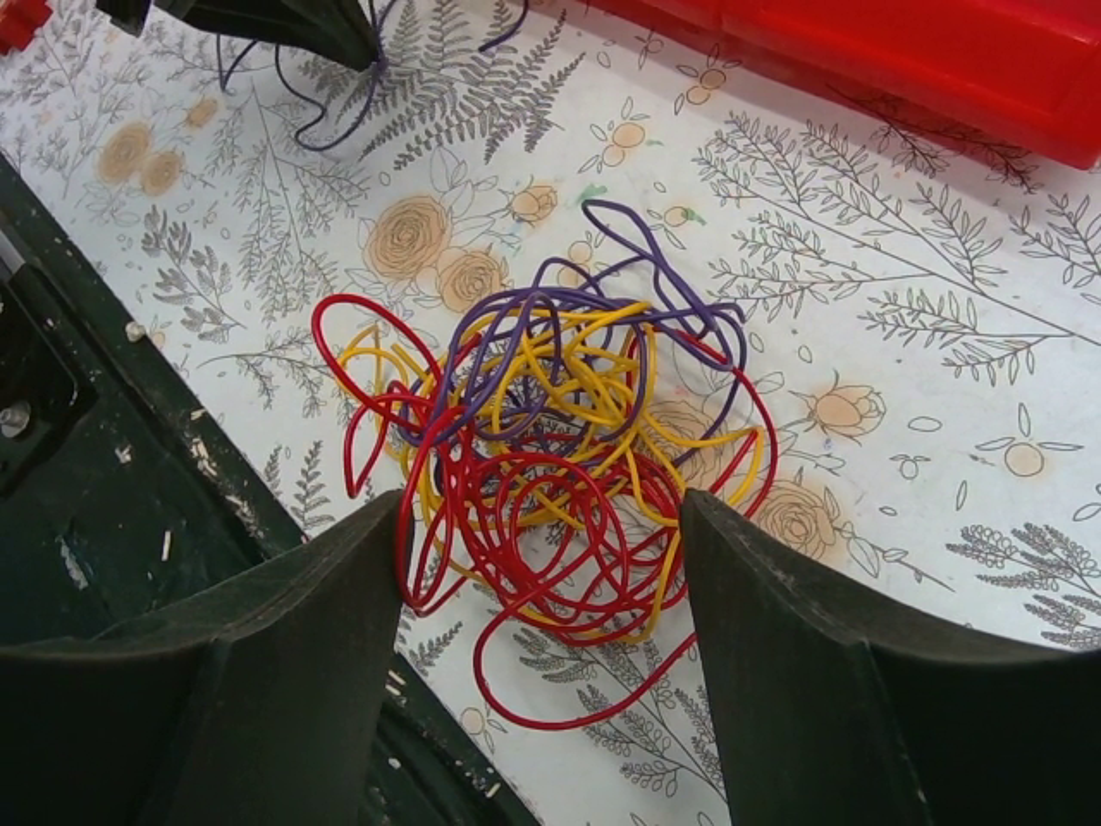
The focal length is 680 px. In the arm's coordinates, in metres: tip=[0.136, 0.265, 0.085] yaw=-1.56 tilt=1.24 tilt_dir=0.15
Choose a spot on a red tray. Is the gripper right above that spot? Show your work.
Red tray: pixel (1010, 67)
Where the gripper would land: (608, 542)
Gap right in the picture: about 0.117 m
Gap up in the picture: about 0.115 m
Picture right, in the arm's axes = (cos(yaw), sin(yaw)) = (cos(-1.56), sin(-1.56)) = (0.011, -1.000)
Picture up, in the arm's axes = (-sin(yaw), cos(yaw)) = (1.000, 0.011)
Move = gap right * picture right + gap up * picture up = 0.117 * (0.011, -1.000) + 0.115 * (1.000, 0.011) = (0.116, -0.116) m
New position = tip + move = (0.136, 0.265) + (0.116, -0.116) = (0.252, 0.149) m
Distance to move = sqrt(0.116^2 + (-0.116)^2) = 0.164 m
Lined up (within 0.02 m)? 0.164 >= 0.02, so no
